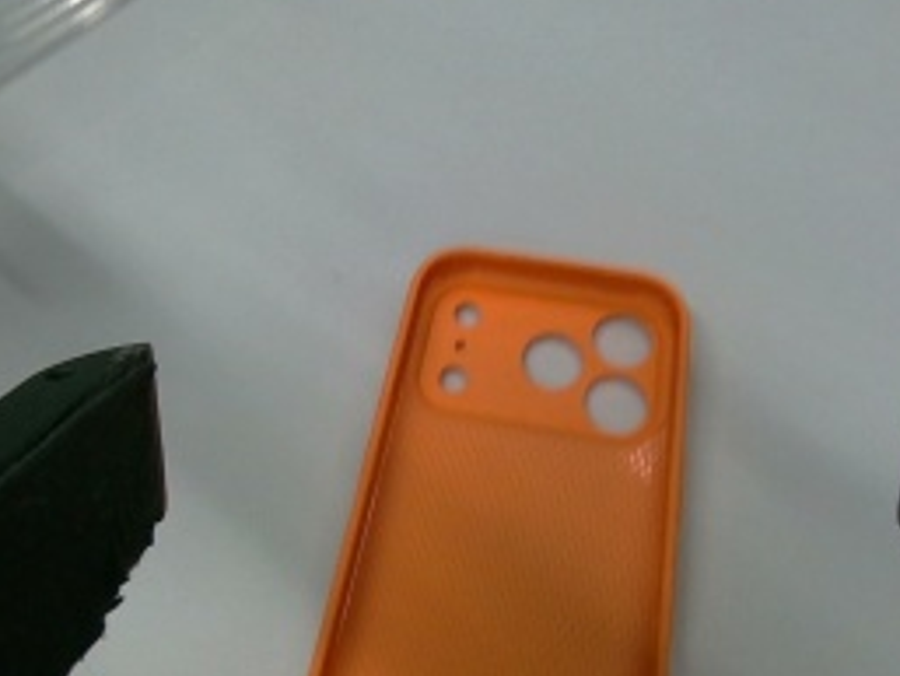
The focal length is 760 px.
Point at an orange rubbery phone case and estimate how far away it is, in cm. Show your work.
Location: (499, 604)
Endpoints: (359, 488), (676, 513)
Apparent span = sqrt((676 - 359)^2 + (513 - 488)^2) = 318 px
Real span: about 7.6 cm
Distance = focal length * real span / apparent span = 760 * 7.6 / 318 = 18.2 cm
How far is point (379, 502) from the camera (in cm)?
18.9
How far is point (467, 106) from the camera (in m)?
0.26
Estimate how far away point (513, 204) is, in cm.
23.9
